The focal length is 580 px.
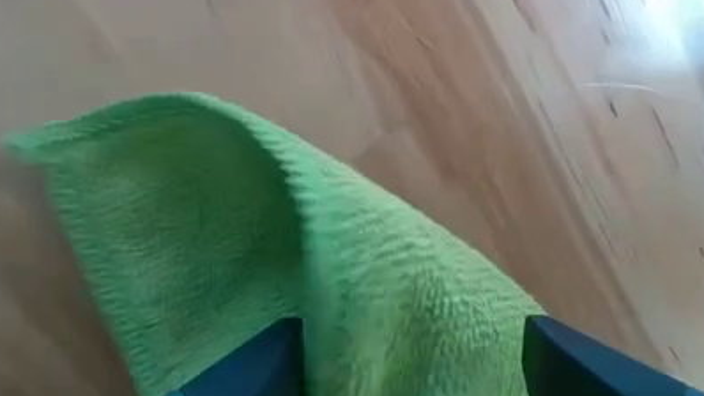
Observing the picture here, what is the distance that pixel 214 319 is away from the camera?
11.9 cm

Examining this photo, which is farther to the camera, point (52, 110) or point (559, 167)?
point (559, 167)

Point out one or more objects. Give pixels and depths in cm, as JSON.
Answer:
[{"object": "green cloth", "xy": [374, 347], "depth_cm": 10.8}]

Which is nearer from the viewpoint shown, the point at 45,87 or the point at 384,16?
the point at 45,87

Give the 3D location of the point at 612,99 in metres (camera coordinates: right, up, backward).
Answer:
(0.073, 0.027, -0.161)

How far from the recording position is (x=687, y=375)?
0.571 feet

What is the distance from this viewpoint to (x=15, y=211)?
109mm

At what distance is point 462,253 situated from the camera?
12.5 cm

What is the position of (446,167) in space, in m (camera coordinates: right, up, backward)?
(0.023, 0.007, -0.142)

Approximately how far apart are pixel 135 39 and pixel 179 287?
0.165ft

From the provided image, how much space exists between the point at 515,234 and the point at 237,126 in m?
0.078

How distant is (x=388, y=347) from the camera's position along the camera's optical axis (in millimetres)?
111

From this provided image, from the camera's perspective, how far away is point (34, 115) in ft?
0.361

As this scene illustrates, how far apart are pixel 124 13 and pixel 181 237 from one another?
45 millimetres

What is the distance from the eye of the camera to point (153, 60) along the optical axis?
11.8 cm

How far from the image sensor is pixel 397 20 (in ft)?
0.451

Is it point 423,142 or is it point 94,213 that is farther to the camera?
point 423,142
